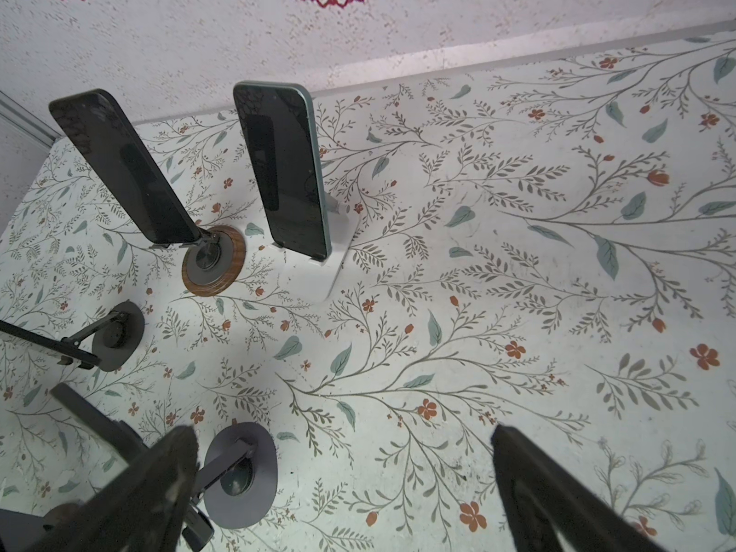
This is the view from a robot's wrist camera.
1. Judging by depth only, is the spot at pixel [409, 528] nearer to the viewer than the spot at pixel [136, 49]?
yes
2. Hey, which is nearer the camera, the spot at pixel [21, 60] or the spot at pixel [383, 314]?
The spot at pixel [383, 314], it seems.
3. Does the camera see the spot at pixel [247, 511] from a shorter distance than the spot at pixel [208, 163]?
yes
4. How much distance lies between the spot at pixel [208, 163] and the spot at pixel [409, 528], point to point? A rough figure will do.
Approximately 499 mm.
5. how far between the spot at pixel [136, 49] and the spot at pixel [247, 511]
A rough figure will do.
Close to 626 mm.
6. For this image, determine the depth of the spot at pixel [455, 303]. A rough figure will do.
I'd say 305 mm.
